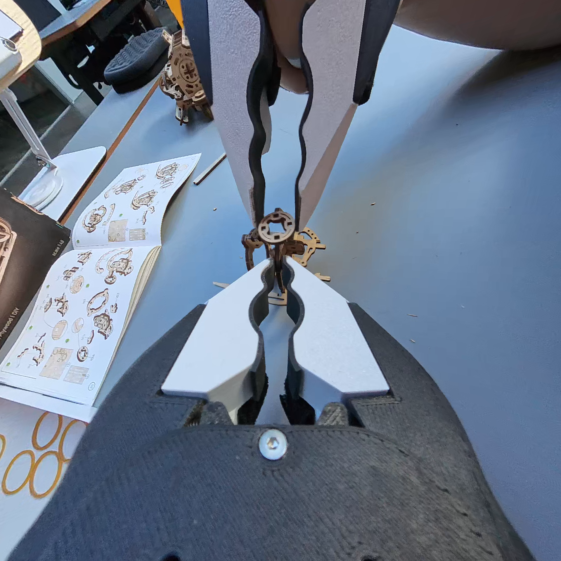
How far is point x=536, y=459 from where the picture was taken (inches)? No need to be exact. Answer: 4 in.
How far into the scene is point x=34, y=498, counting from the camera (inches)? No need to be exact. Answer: 7 in.
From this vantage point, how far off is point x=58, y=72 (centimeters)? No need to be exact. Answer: 326 cm.
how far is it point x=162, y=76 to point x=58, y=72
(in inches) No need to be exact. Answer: 191 in.
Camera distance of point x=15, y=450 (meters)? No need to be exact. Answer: 0.19 m.
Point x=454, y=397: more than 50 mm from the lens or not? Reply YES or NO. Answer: YES.
